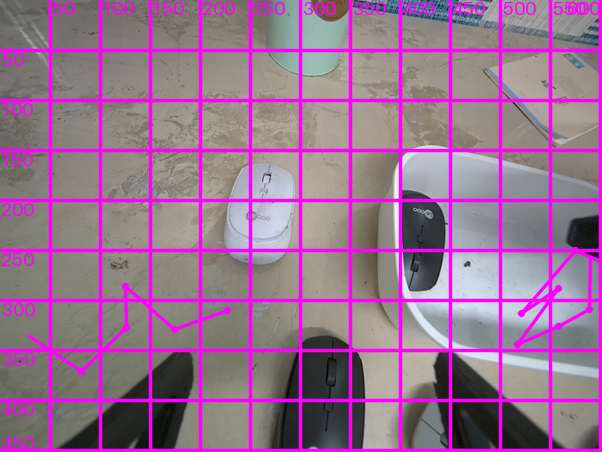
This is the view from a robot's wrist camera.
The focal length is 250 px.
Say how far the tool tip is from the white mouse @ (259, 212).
I estimate 139 millimeters.
